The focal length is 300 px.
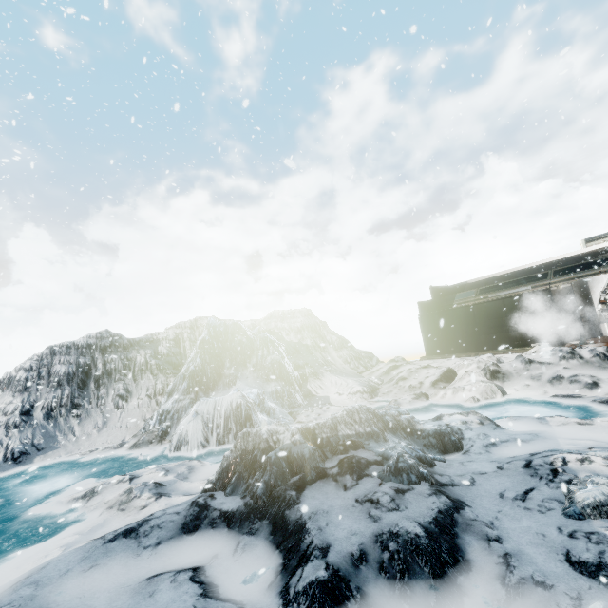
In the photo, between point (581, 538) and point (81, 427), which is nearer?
point (581, 538)

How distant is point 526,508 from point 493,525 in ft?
1.94

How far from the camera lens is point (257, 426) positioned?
32.5 ft

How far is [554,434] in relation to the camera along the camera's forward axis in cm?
646

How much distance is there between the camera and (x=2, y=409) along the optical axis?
1236 cm

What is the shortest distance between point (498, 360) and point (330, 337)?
9.84m

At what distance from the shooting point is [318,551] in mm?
3402

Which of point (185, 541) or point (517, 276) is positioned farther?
point (517, 276)

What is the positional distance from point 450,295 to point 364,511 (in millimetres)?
18041

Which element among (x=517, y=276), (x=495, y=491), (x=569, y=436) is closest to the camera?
(x=495, y=491)

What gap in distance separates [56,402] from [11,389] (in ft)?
6.51

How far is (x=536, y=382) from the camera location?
10.4m

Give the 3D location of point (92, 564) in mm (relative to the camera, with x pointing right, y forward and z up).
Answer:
(-2882, 4145, -3555)

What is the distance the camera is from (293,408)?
42.1ft

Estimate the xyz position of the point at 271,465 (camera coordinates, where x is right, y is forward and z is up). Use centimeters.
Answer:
(-55, 511, -272)

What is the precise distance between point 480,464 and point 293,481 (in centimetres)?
330

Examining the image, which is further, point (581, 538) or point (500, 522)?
point (500, 522)

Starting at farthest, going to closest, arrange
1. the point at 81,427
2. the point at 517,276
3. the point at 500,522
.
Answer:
the point at 517,276 > the point at 81,427 > the point at 500,522

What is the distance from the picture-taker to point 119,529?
15.6 feet

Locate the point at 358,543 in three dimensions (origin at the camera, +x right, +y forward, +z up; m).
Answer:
(0.63, 3.51, -2.77)

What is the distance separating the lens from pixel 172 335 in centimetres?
1956

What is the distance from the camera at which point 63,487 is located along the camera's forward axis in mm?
8367

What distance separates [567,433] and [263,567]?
6.72m
